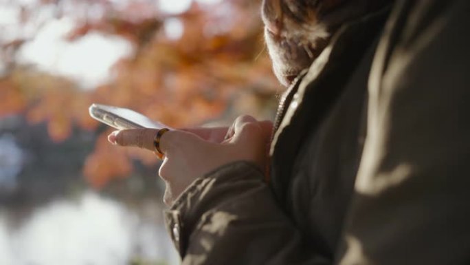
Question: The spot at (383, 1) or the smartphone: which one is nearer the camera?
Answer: That's the spot at (383, 1).

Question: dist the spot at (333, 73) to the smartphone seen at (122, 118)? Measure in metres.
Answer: 0.323 meters or so.

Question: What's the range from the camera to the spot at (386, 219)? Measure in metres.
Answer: Approximately 0.831 meters.

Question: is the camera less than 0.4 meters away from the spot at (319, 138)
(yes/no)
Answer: No

